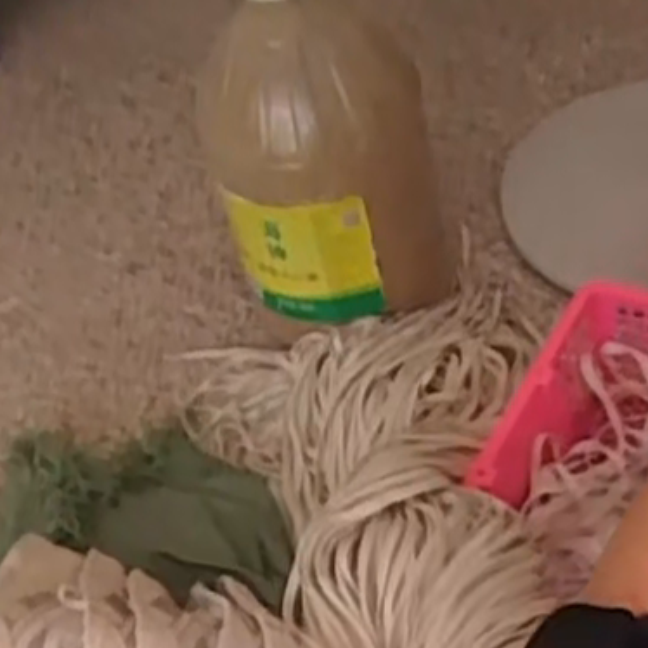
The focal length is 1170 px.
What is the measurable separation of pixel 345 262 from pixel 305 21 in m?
0.262

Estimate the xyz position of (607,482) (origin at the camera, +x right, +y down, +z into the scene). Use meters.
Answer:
(0.256, 0.144, 1.044)

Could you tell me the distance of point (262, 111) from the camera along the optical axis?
1.069m

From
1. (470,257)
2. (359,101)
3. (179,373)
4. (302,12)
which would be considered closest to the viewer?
(302,12)

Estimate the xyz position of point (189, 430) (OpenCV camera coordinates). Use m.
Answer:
(-0.135, 0.108, 1.197)

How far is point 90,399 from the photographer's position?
4.051ft

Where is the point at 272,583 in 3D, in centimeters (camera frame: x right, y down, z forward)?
(-4.4, 22.3, 101.2)

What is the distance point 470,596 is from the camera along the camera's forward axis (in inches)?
32.33

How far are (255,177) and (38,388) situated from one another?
359mm

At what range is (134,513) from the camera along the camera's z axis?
1090 mm

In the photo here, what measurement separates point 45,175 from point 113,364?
0.324 meters

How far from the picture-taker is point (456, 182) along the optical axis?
1.478m

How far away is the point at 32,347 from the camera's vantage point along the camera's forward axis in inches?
50.82

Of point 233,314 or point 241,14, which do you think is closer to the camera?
point 241,14

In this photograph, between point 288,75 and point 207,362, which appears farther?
point 207,362

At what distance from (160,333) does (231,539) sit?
32.7cm

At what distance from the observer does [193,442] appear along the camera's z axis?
118.2 cm

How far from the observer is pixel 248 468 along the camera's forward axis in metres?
1.144

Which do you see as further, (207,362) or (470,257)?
(470,257)

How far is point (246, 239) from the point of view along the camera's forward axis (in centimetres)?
112.0

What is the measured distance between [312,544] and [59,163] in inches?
30.35

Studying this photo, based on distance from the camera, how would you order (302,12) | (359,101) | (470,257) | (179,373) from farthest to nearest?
(470,257)
(179,373)
(359,101)
(302,12)

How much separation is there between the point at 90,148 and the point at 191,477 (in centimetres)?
54.0
